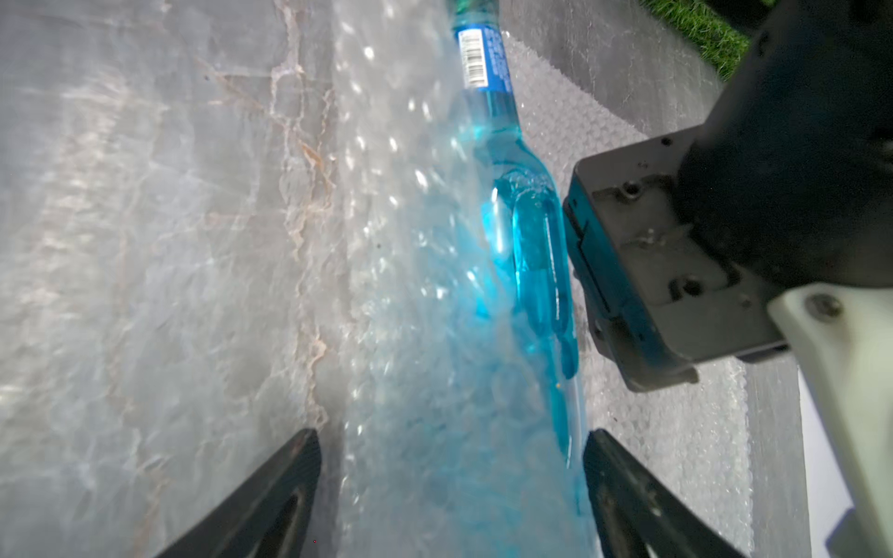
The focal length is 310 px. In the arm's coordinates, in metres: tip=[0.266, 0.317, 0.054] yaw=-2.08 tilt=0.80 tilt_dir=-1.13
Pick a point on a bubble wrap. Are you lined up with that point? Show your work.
Bubble wrap: pixel (680, 427)
Spot straight below the gripper: (400, 420)
Offset right in the picture ≈ 0.219 m
Offset up in the picture ≈ -0.031 m
Picture right, in the arm's axes = (cos(yaw), sin(yaw)) = (cos(-2.08), sin(-2.08)) = (-0.487, -0.873)
Picture up, in the arm's axes = (-sin(yaw), cos(yaw)) = (0.873, -0.487)
Move = offset right × picture right + offset up × picture up = 0.219 × (-0.487, -0.873) + (-0.031) × (0.873, -0.487) = (-0.134, -0.176) m
New position = tip + move = (0.266, 0.317) + (-0.134, -0.176) = (0.132, 0.141) m
Distance to move = √((-0.134)² + (-0.176)²) = 0.221 m
Lined up (within 0.02 m)? 0.221 ≥ 0.02, so no
